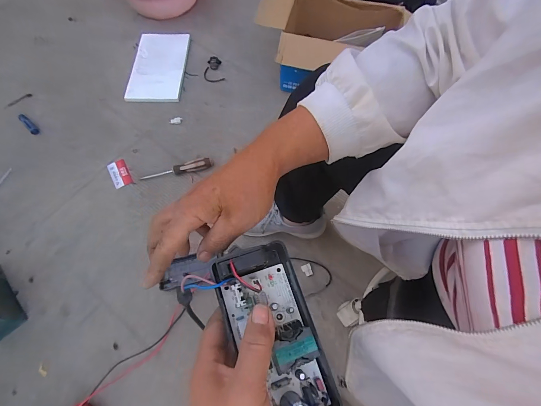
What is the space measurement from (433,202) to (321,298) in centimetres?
50.0

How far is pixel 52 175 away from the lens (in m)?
0.864

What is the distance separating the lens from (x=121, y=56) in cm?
107.4

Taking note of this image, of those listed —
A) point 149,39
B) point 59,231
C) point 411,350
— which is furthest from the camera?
point 149,39

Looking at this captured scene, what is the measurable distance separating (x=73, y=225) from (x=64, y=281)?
15.3cm

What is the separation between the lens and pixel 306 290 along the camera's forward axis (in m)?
0.699

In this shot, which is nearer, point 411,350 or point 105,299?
point 411,350

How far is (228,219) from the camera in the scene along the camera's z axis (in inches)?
9.89

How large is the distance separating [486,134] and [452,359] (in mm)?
149

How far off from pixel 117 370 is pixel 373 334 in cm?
61.4

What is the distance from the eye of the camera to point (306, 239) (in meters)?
0.754

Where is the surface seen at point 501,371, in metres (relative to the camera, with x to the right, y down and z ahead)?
(0.130, 0.095, 0.163)

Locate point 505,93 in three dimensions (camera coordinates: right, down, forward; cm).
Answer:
(15.2, -7.1, 18.8)

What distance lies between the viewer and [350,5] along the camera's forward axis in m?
0.862

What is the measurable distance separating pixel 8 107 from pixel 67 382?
88.7cm

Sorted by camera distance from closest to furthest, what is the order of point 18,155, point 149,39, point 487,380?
point 487,380 → point 18,155 → point 149,39

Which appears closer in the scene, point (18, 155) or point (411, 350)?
point (411, 350)

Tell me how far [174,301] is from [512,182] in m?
0.678

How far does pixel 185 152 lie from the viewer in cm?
87.4

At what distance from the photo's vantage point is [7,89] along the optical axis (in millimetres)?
976

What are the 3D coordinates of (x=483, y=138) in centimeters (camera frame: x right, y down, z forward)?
(14.6, -4.4, 19.9)

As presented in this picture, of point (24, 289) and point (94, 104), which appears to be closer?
point (24, 289)

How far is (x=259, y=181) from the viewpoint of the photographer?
0.815 ft
